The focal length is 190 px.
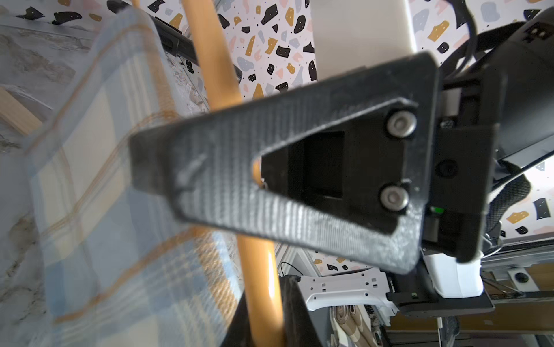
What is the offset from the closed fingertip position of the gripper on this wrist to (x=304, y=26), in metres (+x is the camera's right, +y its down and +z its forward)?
(0.087, -0.458, 0.454)

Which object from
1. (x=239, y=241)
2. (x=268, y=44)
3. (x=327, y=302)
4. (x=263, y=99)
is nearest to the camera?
(x=263, y=99)

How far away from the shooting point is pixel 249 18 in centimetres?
58.8

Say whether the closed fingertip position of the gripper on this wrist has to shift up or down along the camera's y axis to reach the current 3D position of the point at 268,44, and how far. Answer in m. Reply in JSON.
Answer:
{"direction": "up", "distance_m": 0.441}

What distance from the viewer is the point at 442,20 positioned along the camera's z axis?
1.519 ft

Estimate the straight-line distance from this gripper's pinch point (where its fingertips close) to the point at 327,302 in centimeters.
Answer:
42.5

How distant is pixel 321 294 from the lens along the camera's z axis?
0.450 meters

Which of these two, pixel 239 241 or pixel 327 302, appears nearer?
pixel 239 241

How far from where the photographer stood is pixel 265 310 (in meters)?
0.063

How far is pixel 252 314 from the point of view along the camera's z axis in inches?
2.50

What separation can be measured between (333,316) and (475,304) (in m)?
0.538

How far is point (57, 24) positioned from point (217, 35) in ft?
2.035

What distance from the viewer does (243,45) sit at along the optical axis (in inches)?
24.54

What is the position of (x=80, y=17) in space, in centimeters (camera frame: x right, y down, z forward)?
(-43.1, -34.1, 43.4)

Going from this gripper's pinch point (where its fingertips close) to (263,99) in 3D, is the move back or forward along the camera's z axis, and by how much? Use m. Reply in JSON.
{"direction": "back", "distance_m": 0.045}

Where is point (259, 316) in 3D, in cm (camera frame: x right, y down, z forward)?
(-0.5, 4.1, 6.2)

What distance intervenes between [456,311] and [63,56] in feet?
2.711

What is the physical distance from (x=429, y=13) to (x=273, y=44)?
394 millimetres

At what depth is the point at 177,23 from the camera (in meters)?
0.599

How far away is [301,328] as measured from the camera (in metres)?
0.059

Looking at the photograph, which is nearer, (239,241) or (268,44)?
(239,241)

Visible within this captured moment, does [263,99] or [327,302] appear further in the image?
[327,302]

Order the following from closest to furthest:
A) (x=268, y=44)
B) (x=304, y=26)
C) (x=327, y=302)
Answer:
(x=327, y=302) → (x=304, y=26) → (x=268, y=44)

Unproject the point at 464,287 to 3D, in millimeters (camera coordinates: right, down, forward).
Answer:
(289, 151, 293)

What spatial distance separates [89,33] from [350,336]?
1.144m

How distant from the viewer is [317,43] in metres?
0.095
